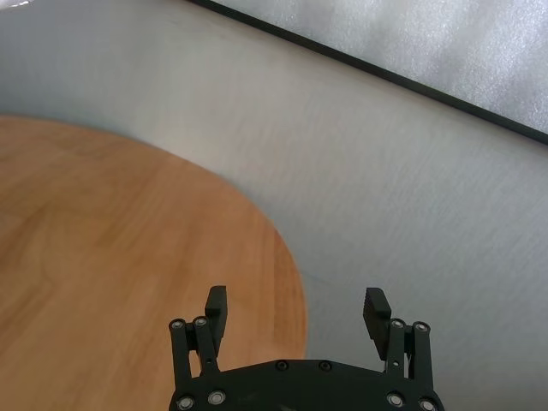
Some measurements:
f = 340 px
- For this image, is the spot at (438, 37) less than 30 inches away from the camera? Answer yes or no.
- Yes.
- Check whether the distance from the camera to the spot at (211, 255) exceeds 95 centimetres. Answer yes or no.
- No.
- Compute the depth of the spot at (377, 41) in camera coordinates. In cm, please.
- 43.1 centimetres.
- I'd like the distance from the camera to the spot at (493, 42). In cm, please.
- 40.1 centimetres.
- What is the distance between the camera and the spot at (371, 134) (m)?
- 0.498 metres.
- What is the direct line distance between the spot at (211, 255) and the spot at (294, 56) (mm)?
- 305 millimetres.
